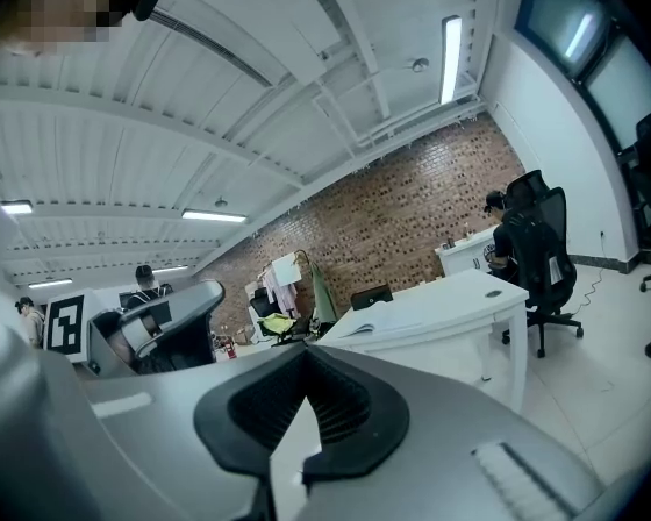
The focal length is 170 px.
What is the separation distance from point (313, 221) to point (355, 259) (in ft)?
3.346

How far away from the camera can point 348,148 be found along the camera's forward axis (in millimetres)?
2176

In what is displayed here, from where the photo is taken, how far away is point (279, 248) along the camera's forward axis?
3486 millimetres

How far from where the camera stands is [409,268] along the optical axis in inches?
98.00

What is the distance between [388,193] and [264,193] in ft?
7.391

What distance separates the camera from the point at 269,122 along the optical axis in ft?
5.428

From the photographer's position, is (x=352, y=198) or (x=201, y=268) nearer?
(x=352, y=198)

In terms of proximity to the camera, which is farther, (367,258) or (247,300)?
(247,300)

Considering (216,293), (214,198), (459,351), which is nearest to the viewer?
(216,293)

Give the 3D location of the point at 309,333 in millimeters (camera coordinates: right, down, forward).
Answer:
(-255, 1243, 2855)

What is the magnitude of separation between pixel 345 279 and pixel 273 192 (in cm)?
217.9

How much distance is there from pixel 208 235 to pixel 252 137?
3.168 m

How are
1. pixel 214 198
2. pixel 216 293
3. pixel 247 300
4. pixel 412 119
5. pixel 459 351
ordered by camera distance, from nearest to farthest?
pixel 216 293
pixel 459 351
pixel 412 119
pixel 214 198
pixel 247 300

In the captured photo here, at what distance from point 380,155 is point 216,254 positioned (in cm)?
471.5

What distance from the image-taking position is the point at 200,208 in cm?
271.1

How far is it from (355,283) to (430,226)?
4.727 feet

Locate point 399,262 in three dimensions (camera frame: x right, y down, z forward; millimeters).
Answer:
(1105, 27, 2547)

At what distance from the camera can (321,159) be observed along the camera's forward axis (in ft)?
9.156

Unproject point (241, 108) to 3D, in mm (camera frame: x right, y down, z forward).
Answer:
(-833, -1576, 1337)

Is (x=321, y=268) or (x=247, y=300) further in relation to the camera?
(x=247, y=300)

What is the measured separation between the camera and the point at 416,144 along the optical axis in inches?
88.61

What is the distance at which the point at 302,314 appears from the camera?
3.358 metres

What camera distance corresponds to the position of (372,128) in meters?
2.021
